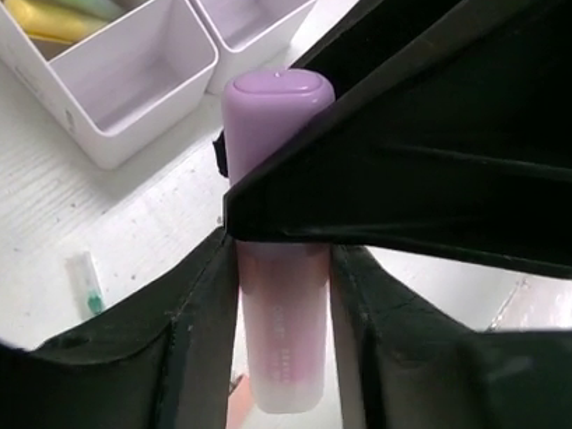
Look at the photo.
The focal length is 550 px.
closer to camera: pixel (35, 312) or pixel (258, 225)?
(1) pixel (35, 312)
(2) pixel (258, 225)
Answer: (2)
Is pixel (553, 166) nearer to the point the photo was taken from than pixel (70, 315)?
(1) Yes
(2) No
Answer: (1)
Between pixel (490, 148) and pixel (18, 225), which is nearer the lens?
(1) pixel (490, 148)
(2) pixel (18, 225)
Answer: (1)
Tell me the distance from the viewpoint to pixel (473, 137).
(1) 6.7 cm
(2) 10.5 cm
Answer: (2)
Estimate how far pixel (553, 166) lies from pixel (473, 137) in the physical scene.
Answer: 1.6 cm
